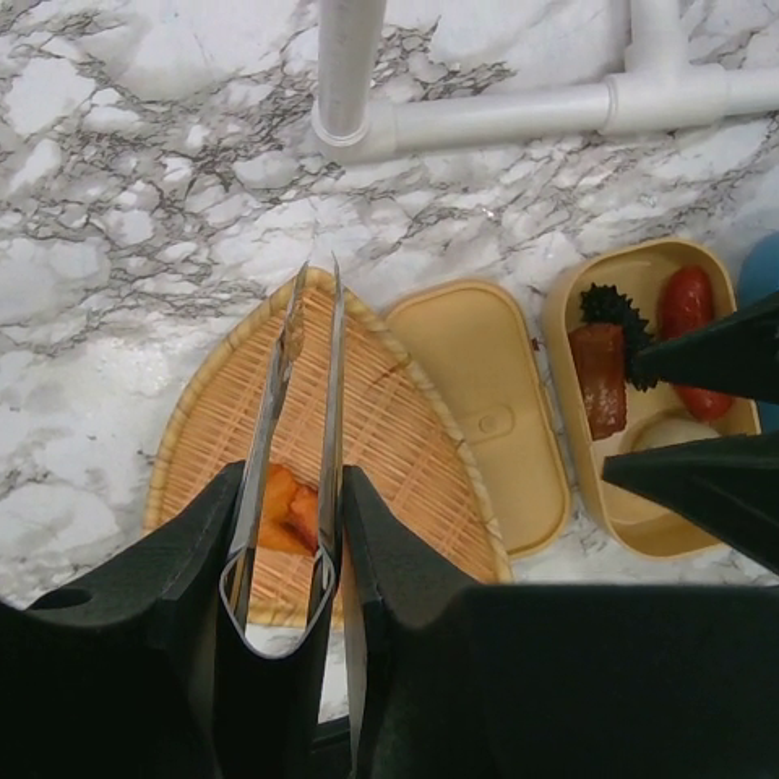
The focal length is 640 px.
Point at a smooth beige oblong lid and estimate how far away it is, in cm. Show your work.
Position in the image: (464, 331)
Edges: (438, 287), (563, 525)
Size in pixels = sqrt((563 - 438)^2 + (525 - 287)^2) = 269 px
Physical size: about 17.6 cm
Depth = focal length * physical size / size in pixels = 640 * 17.6 / 269 = 41.9 cm
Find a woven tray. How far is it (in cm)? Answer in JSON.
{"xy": [403, 437], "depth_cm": 40.3}
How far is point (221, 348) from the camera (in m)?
0.385
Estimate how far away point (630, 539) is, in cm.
40.5
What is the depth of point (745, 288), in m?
0.391
